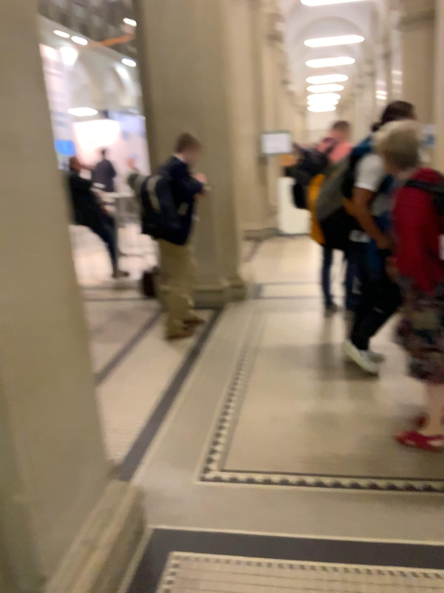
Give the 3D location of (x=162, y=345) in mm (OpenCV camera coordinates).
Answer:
(-516, 425, 4230)

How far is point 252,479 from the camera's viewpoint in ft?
7.79

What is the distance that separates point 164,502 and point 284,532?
0.56 m

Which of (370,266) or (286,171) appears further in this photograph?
(286,171)

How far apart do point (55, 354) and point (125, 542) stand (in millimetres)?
825

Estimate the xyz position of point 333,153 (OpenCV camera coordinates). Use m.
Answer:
(0.90, -1.16, 4.10)

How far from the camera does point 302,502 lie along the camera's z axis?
2.20 m

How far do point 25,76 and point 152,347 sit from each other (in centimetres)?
292

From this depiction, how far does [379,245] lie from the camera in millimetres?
2391

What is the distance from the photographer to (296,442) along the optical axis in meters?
2.66

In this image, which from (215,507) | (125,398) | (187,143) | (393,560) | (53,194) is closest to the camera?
(53,194)

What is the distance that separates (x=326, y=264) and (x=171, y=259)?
1.42 m

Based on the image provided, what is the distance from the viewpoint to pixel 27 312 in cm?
145

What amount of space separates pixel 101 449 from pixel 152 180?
239 cm

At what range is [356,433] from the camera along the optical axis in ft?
8.87

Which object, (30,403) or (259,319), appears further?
(259,319)

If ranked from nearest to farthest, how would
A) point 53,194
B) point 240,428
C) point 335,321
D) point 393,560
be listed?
point 53,194 < point 393,560 < point 240,428 < point 335,321

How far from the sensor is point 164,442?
274cm

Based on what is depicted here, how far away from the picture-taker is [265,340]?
13.6 ft

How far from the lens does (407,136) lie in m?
2.25

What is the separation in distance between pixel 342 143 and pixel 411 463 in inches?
105

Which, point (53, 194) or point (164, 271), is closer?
point (53, 194)

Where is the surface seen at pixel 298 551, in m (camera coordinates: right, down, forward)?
(0.29, 0.99, 1.94)
